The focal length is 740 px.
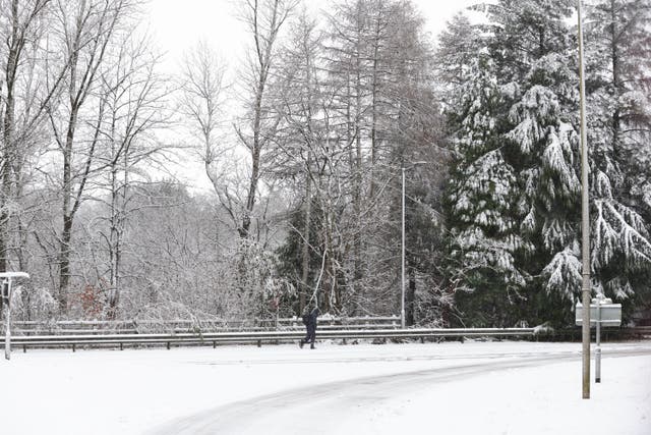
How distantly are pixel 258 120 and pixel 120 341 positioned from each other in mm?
14080

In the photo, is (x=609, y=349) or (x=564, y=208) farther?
(x=564, y=208)

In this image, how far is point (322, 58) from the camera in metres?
37.2

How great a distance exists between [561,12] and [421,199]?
12.4 meters

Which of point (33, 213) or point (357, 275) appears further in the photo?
point (357, 275)

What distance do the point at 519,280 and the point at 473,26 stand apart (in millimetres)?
15539

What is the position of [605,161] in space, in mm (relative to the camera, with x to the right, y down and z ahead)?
(13908, -2776, 36938)

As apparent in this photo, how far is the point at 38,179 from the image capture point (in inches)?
1224

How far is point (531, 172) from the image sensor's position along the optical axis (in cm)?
3778

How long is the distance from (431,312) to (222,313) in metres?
11.9

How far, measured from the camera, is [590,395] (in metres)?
16.0

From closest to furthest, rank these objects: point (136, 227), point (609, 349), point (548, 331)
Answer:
point (609, 349)
point (548, 331)
point (136, 227)

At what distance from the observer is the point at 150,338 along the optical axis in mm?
29250

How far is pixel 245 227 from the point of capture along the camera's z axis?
1558 inches

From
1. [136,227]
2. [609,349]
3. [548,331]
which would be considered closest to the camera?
[609,349]

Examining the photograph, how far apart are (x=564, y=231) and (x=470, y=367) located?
15687 millimetres

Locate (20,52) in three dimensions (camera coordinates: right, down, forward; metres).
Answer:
(-12.85, -6.95, 31.39)

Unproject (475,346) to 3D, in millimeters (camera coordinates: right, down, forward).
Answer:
(6482, 5581, 32156)

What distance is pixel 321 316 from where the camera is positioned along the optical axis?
35094 millimetres

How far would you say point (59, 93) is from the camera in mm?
32281

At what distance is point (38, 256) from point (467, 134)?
71.7ft

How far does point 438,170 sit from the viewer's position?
3953cm

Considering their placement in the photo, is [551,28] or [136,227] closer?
[551,28]
